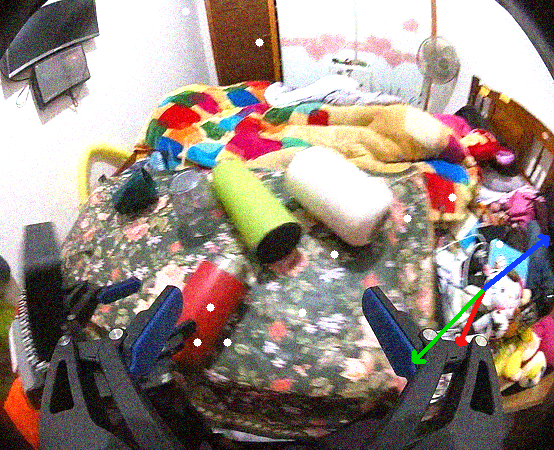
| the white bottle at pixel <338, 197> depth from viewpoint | 236 millimetres |
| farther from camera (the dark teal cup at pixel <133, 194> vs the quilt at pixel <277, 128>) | the quilt |
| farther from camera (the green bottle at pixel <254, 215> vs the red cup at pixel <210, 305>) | the green bottle |
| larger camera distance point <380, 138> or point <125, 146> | point <125, 146> |
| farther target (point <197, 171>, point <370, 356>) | point <197, 171> |
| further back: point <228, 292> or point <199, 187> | point <199, 187> |
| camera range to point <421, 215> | 348 millimetres |
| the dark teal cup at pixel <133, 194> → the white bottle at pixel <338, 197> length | 351 millimetres |
